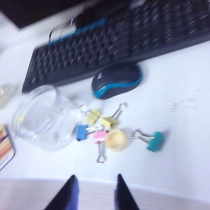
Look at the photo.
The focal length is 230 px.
Camera view: the clips near (93, 116) left or right of the gripper?
Answer:
Left
camera to the clips near (93, 116) distance pls
Answer:
Approx. 39.5 centimetres
